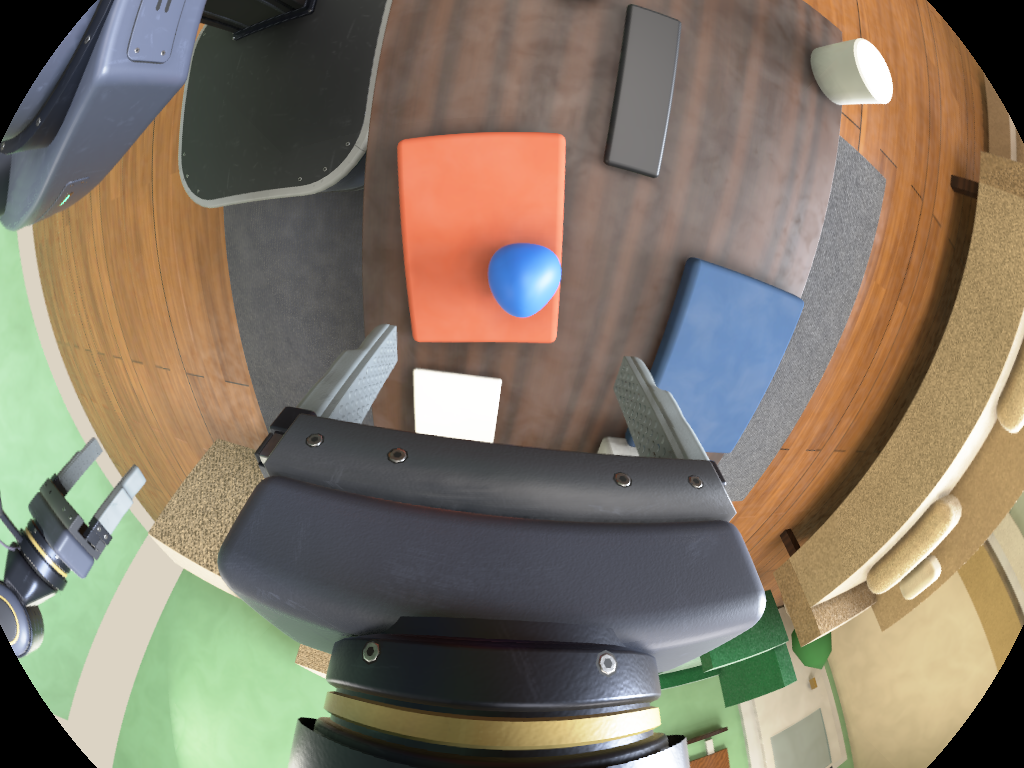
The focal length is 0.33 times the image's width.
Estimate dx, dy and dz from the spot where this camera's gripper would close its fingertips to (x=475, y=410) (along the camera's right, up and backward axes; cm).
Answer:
(-4.5, -4.7, -27.0)

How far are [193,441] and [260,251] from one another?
1.17 metres

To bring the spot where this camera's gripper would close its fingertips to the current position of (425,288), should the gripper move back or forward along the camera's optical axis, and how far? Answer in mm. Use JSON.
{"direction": "forward", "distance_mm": 169}

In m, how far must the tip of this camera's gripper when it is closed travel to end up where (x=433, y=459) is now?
0.10

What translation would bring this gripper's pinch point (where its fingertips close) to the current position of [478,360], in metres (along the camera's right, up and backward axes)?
(-0.039, 0.015, -0.241)

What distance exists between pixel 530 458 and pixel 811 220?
486 millimetres

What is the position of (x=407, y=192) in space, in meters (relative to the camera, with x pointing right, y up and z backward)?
(-0.100, 0.182, -0.279)

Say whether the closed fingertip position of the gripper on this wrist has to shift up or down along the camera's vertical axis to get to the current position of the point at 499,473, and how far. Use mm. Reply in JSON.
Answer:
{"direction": "down", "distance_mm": 32}

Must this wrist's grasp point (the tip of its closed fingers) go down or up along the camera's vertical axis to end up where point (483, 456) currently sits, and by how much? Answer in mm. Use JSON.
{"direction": "down", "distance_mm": 29}

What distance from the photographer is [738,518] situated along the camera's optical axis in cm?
130.1

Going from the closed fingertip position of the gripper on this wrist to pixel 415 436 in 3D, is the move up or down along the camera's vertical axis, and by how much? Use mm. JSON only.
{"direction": "down", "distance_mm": 25}

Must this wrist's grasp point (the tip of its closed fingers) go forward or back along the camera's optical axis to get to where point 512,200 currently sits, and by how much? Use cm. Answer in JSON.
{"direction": "forward", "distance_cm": 12.2}

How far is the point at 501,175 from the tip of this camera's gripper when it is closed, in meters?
0.21

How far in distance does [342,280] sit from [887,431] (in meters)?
2.56

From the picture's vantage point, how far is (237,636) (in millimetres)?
1677

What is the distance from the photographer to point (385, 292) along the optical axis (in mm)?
359

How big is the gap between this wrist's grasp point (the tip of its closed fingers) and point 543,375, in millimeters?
253

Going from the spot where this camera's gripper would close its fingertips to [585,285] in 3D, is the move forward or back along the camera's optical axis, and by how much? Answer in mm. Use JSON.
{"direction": "forward", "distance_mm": 188}

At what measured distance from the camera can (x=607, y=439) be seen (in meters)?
0.45

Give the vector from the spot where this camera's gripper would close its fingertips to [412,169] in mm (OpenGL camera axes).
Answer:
(-92, 189, -104)
